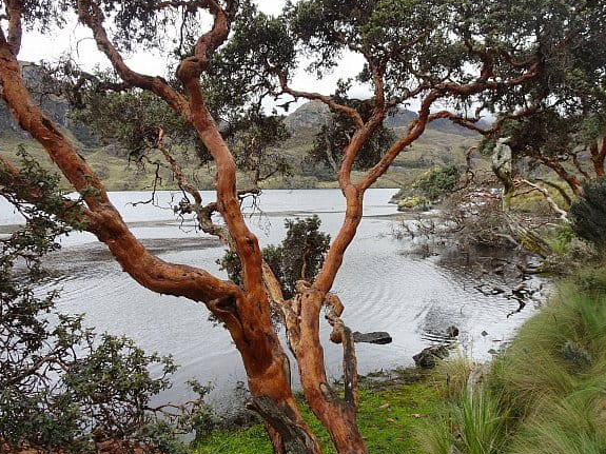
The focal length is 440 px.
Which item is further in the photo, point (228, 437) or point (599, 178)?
point (599, 178)

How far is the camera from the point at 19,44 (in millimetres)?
5484

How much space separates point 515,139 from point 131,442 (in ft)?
37.3

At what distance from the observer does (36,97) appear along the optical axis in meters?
8.15

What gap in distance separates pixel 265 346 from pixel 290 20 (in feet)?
22.0

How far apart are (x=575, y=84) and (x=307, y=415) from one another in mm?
8456

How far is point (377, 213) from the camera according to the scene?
61483 millimetres

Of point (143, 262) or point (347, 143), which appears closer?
point (143, 262)

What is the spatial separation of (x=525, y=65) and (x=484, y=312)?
10021 millimetres

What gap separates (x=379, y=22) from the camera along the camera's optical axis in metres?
7.56

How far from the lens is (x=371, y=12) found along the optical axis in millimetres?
8536

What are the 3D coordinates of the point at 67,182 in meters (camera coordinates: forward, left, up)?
(5.19, 2.79, 0.52)

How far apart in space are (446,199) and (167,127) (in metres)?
22.8

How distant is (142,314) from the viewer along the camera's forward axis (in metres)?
17.4

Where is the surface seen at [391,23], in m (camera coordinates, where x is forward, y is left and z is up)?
(7.65, -1.54, 3.53)

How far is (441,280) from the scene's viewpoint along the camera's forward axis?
22224 mm

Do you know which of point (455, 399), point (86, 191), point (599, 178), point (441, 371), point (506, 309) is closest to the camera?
point (86, 191)

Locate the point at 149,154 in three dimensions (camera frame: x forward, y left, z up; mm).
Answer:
(10308, 3620, 1707)

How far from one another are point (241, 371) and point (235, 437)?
378 cm

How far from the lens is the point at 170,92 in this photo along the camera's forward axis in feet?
23.1

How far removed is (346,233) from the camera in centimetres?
837

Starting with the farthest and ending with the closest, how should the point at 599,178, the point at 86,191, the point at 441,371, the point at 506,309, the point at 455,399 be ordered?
the point at 506,309
the point at 599,178
the point at 441,371
the point at 455,399
the point at 86,191

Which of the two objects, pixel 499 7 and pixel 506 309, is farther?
pixel 506 309
